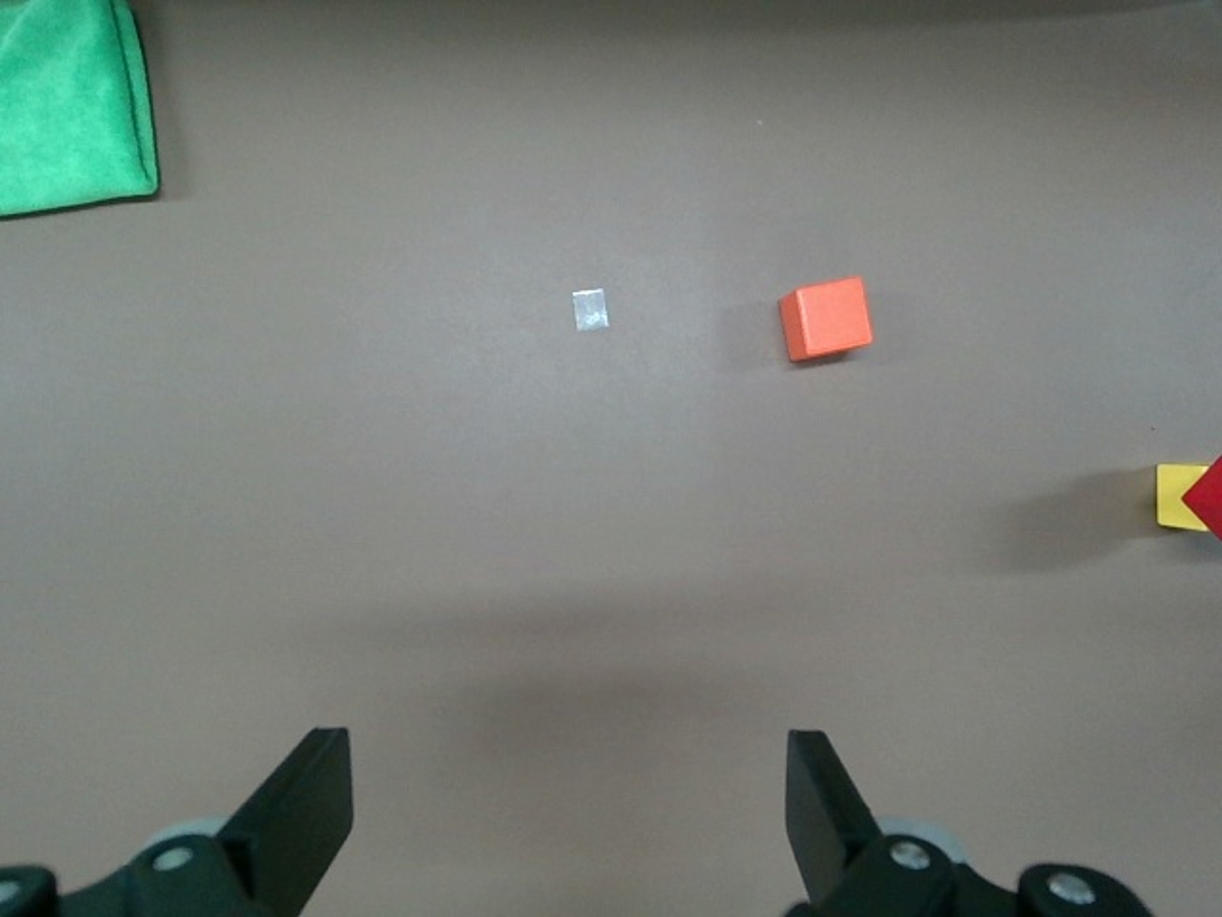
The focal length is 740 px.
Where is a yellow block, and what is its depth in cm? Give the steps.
Position in the image: (1173, 478)
Edges: (1181, 465), (1181, 528)
Span in pixels = 528 − 465 = 63 px
Actual span ≈ 5.0 cm
Distance from the camera = focal length × actual span ÷ span in pixels = 740 × 5.0 ÷ 63 = 58.7 cm
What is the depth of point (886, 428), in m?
0.587
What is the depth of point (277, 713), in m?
0.576
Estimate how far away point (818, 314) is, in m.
0.532
